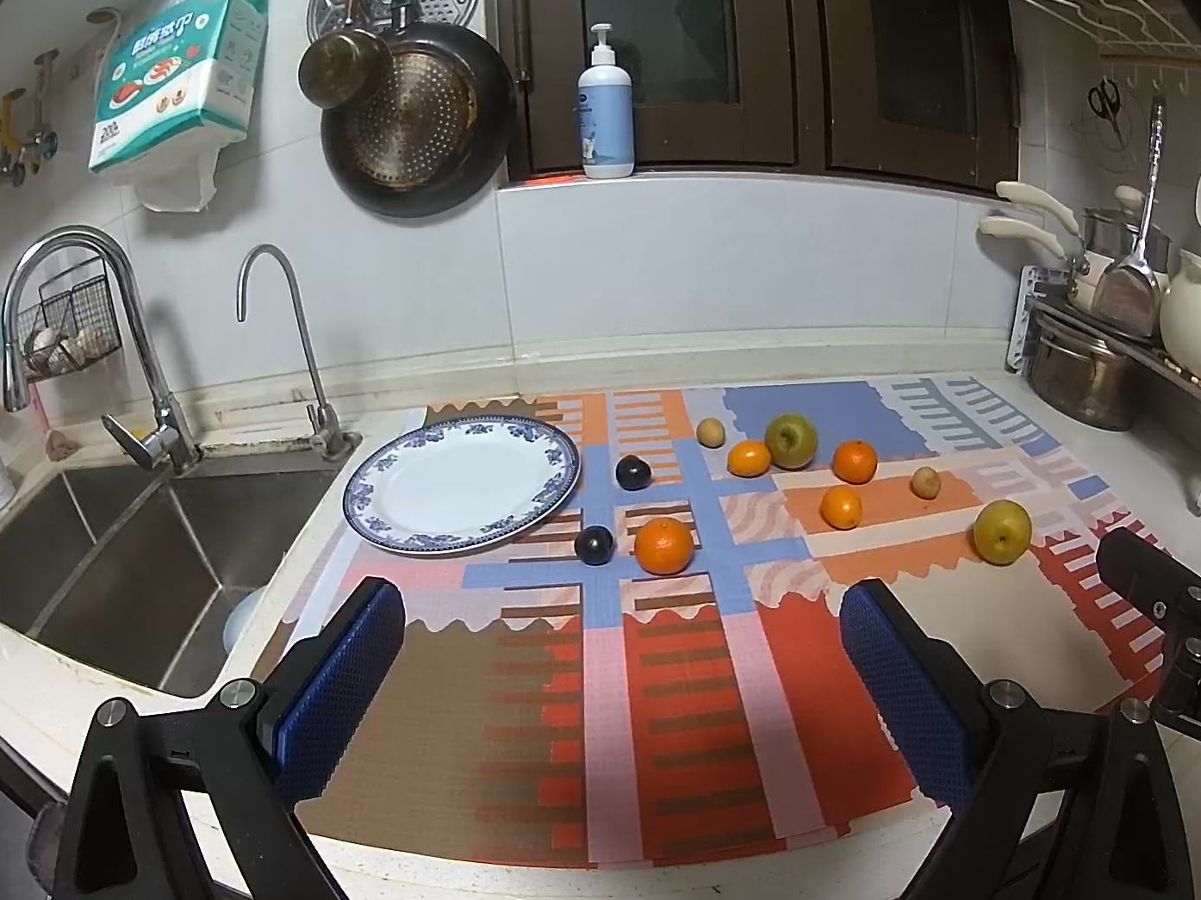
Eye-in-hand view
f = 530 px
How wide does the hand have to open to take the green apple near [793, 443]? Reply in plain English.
The green apple near [793, 443] is roughly 1.9 inches across.
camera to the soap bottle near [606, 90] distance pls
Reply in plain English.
The estimated depth of the soap bottle near [606, 90] from the camera is 19.0 inches.
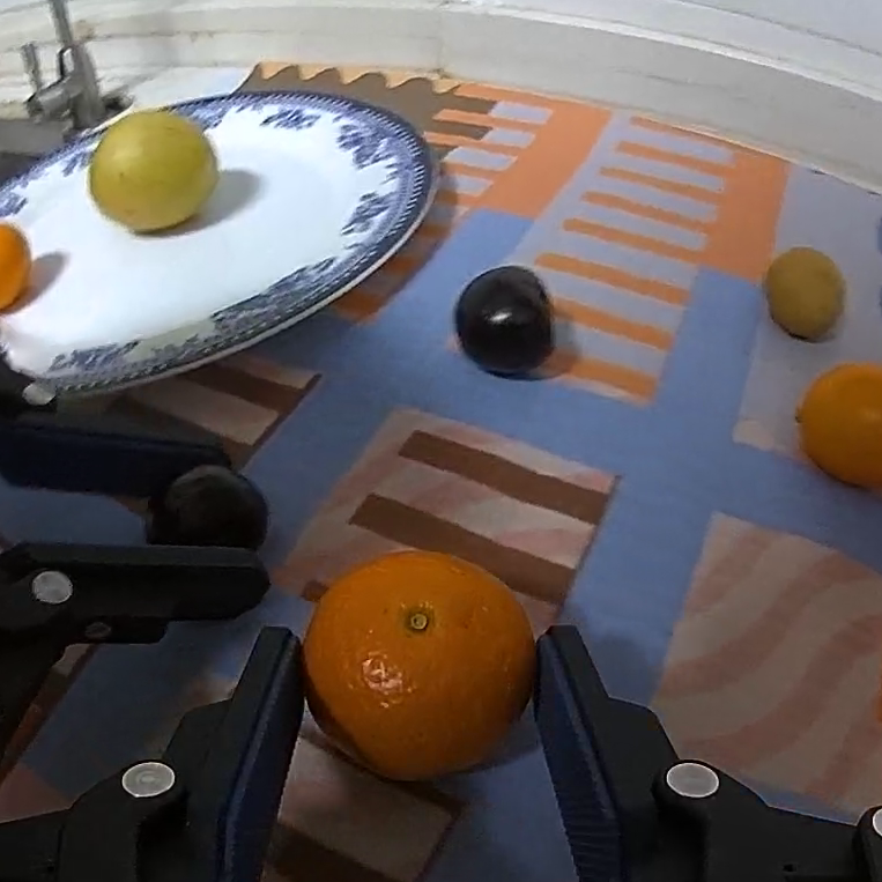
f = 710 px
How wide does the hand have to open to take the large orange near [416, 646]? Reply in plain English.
The large orange near [416, 646] is roughly 1.4 inches across.
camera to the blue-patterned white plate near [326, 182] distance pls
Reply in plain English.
The estimated depth of the blue-patterned white plate near [326, 182] from the camera is 10.4 inches.
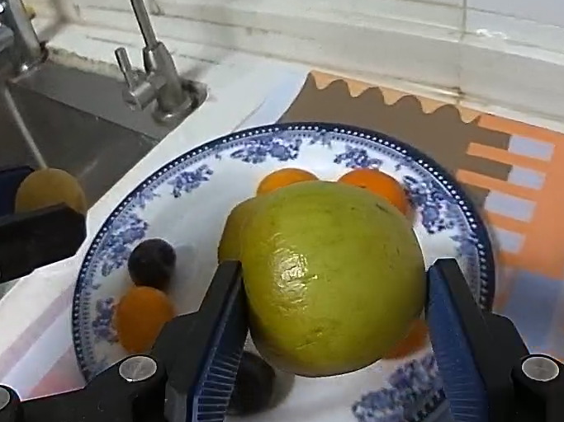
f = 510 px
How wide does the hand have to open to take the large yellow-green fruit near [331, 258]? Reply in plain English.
The large yellow-green fruit near [331, 258] is roughly 1.6 inches across.
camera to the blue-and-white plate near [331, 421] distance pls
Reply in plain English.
The estimated depth of the blue-and-white plate near [331, 421] from the camera is 7.2 inches.
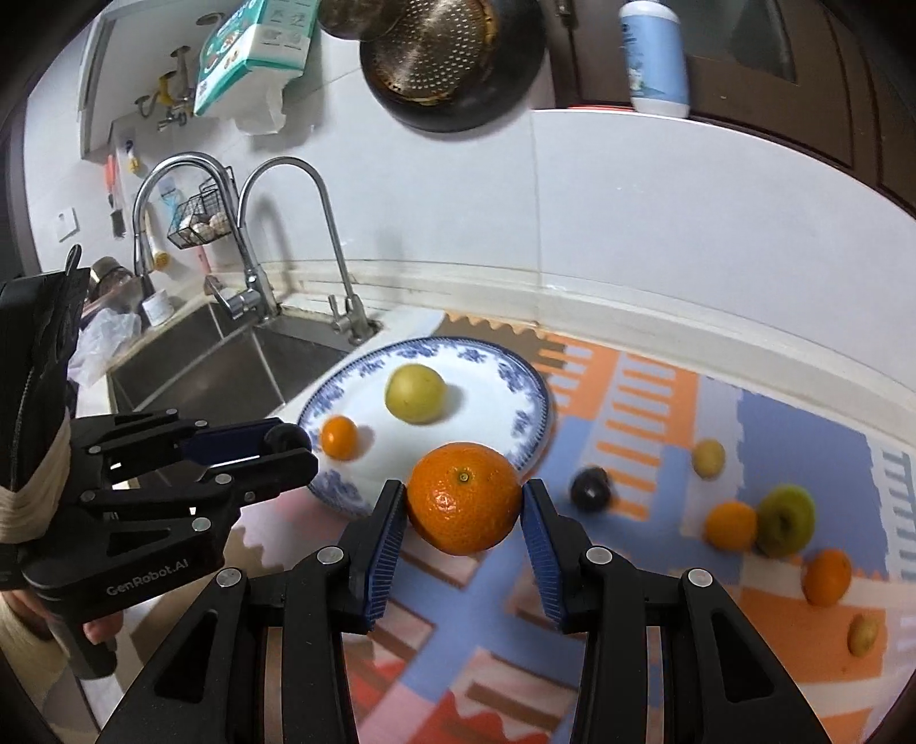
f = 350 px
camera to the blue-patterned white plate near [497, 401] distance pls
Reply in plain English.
The estimated depth of the blue-patterned white plate near [497, 401] from the camera is 11.7 inches.
